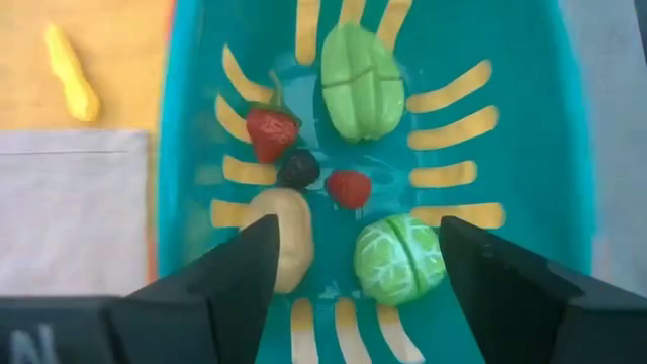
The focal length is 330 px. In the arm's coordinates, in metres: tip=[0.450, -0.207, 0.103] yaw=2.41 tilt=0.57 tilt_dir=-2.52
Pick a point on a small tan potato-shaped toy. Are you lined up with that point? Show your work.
Small tan potato-shaped toy: pixel (281, 202)
Spot straight below the gripper: (315, 240)
Gap right in the picture ≈ -0.024 m
Gap up in the picture ≈ 0.020 m
Picture right, in the arm's axes = (cos(yaw), sin(yaw)) = (cos(2.41), sin(2.41)) = (-0.744, 0.668)
Picture up, in the arm's axes = (-sin(yaw), cos(yaw)) = (-0.668, -0.744)
Move = gap right × picture right + gap up × picture up = -0.024 × (-0.744, 0.668) + 0.020 × (-0.668, -0.744) = (0.004, -0.031) m
Target = tip + move = (0.450, -0.207) + (0.004, -0.031) = (0.454, -0.238) m
Length of the move = √(0.004² + (-0.031)²) = 0.031 m
Lined up (within 0.02 m)? 0.031 ≥ 0.02, so no
